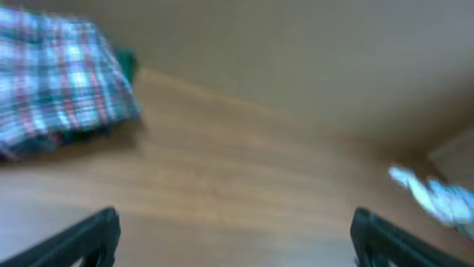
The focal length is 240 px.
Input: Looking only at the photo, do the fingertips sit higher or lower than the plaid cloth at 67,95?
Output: lower
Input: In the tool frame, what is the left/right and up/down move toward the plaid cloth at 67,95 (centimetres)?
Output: 23.4 cm to the left and 2.3 cm down
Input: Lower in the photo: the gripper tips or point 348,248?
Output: point 348,248
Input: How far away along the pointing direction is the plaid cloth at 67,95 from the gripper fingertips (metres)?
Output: 0.243 m
